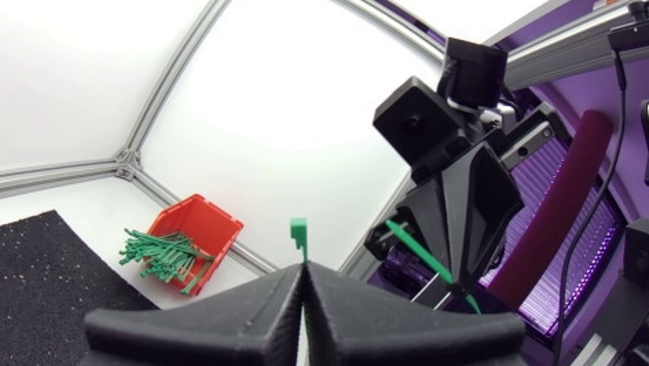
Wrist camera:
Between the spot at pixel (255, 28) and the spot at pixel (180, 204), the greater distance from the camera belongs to the spot at pixel (255, 28).
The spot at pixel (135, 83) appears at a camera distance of 67.3 cm.
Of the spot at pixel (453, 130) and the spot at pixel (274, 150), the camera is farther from the spot at pixel (274, 150).
